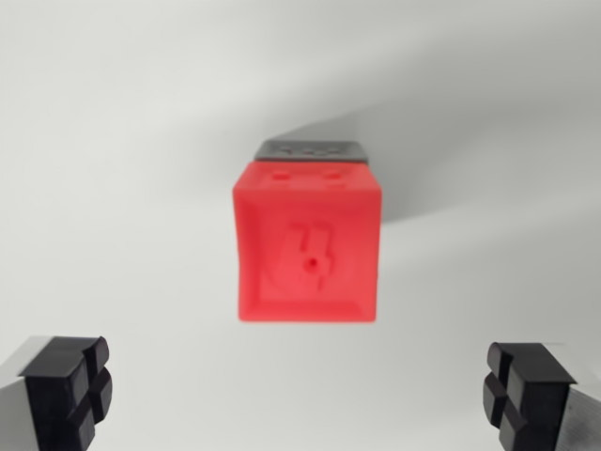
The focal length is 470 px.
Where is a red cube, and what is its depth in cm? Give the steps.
Position in the image: (307, 216)
Edge pixels: (238, 241), (378, 241)
Size in pixels = 378 - 238 = 140 px
Actual size: about 5.2 cm
Depth = focal length * actual size / size in pixels = 470 * 5.2 / 140 = 17.5 cm
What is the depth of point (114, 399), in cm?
32.4
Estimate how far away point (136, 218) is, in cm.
28.6
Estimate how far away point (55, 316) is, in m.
0.305
